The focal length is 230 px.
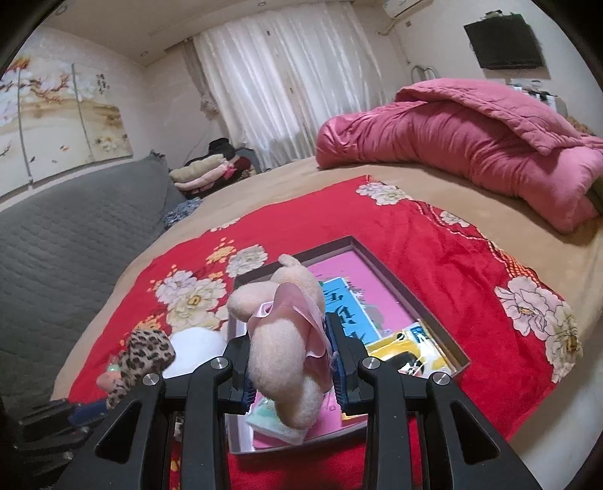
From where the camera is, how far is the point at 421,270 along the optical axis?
0.30 m

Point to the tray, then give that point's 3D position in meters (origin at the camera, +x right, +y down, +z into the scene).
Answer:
(433, 320), at (0.143, 0.066, 0.208)

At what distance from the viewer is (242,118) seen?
2.40m

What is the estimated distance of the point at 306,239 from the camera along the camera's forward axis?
0.54 metres

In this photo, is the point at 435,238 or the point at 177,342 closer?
the point at 177,342

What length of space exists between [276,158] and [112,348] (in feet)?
9.15

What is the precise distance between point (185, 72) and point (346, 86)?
2133 millimetres

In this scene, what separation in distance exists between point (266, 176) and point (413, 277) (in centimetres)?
144.7

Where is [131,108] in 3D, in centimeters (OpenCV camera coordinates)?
(-169.5, -152.6, 154.1)

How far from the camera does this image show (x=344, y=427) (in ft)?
0.55

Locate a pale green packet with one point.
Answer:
(275, 422)

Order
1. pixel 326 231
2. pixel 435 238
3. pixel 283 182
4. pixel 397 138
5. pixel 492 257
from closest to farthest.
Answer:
pixel 492 257
pixel 435 238
pixel 326 231
pixel 397 138
pixel 283 182

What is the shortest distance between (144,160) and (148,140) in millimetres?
624

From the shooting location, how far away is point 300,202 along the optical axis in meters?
0.73

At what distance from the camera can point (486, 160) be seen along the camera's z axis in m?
0.39

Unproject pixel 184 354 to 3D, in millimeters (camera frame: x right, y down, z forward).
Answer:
(-127, 107, 222)

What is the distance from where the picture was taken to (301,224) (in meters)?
0.61

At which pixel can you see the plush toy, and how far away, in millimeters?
[283,324], 82 millimeters

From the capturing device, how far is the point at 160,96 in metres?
2.08

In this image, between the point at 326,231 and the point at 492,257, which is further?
the point at 326,231
